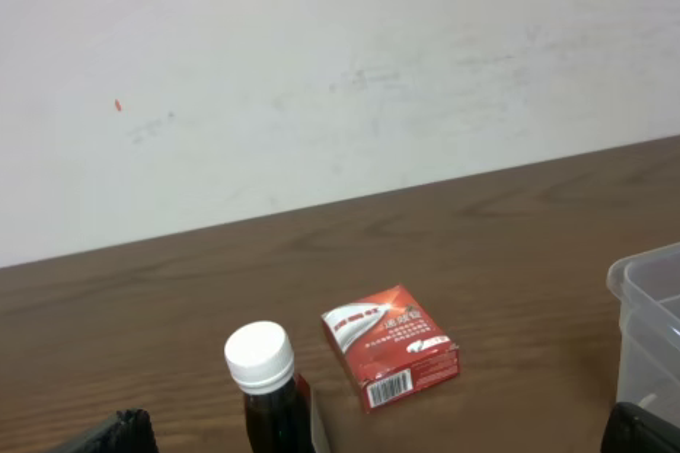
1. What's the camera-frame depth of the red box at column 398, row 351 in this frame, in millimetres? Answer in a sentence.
From where the picture was taken, the red box at column 398, row 351 is about 315mm away.
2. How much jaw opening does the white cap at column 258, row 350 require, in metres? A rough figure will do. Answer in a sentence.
The real width of the white cap at column 258, row 350 is roughly 0.03m.
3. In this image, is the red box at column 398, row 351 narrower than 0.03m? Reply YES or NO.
NO.
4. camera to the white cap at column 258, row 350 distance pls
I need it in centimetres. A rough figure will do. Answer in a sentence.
The white cap at column 258, row 350 lies at roughly 22cm from the camera.
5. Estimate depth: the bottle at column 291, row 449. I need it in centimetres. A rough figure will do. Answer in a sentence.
Relative to the camera, the bottle at column 291, row 449 sits at a depth of 23cm.
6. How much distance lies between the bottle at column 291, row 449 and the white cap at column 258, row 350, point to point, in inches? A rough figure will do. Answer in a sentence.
The segment joining the bottle at column 291, row 449 and the white cap at column 258, row 350 has a length of 2in.
